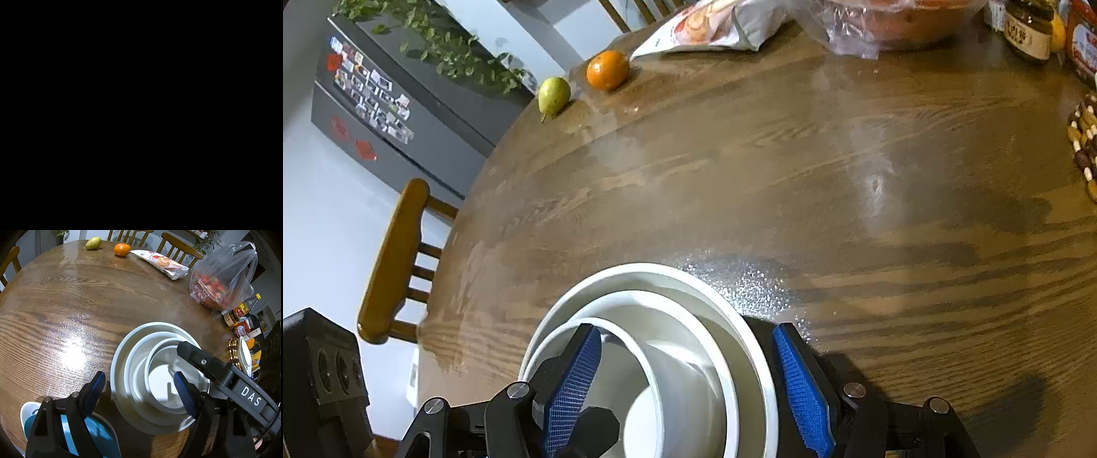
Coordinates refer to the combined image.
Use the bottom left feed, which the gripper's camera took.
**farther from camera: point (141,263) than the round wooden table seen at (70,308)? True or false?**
true

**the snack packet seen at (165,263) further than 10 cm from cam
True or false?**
true

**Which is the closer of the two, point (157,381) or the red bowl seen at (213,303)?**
point (157,381)

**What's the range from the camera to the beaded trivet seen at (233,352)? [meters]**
0.277

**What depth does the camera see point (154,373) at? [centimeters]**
15.1

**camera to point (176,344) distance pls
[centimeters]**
12.4

